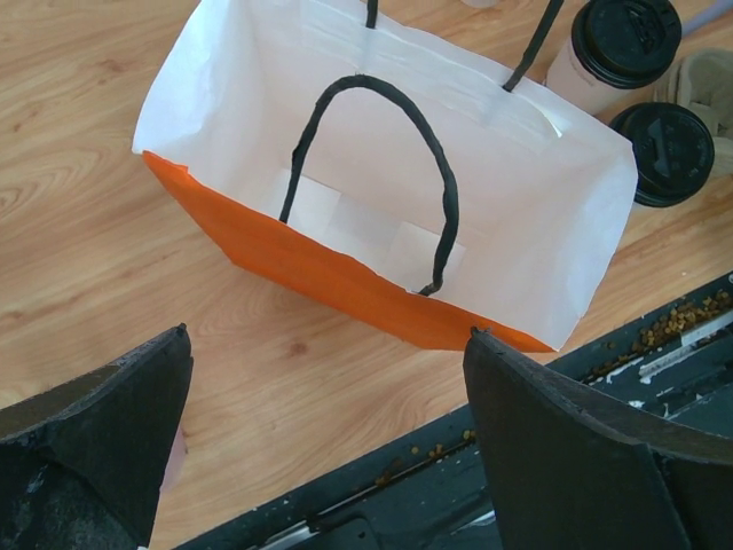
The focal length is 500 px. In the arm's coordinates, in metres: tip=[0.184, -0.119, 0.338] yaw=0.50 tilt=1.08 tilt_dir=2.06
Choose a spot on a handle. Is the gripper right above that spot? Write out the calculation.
Handle: pixel (357, 80)
Where the gripper would land: (318, 363)
Error right in the image ≈ 0.018 m
Error up in the image ≈ 0.156 m
Image right, in the arm's axes = (cos(yaw), sin(yaw)) = (cos(0.50), sin(0.50)) = (0.878, 0.479)
Image up, in the arm's axes = (-sin(yaw), cos(yaw)) = (-0.479, 0.878)
Move = error right · image right + error up · image up = 0.018 · (0.878, 0.479) + 0.156 · (-0.479, 0.878) = (-0.059, 0.146) m
Target = tip + move = (0.184, -0.119) + (-0.059, 0.146) = (0.125, 0.027) m
Length of the move = √((-0.059)² + 0.146²) = 0.157 m
Lined up (within 0.02 m)? 0.157 ≥ 0.02, so no
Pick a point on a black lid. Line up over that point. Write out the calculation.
Black lid: pixel (664, 131)
Where the gripper would land: (318, 363)
Error right in the image ≈ 0.278 m
Error up in the image ≈ 0.187 m
Image right, in the arm's axes = (cos(yaw), sin(yaw)) = (cos(0.50), sin(0.50)) = (0.878, 0.479)
Image up, in the arm's axes = (-sin(yaw), cos(yaw)) = (-0.479, 0.878)
Move = error right · image right + error up · image up = 0.278 · (0.878, 0.479) + 0.187 · (-0.479, 0.878) = (0.155, 0.297) m
Target = tip + move = (0.184, -0.119) + (0.155, 0.297) = (0.339, 0.178) m
Length of the move = √(0.155² + 0.297²) = 0.335 m
Lined up before moving (within 0.02 m)? 0.335 ≥ 0.02, so no
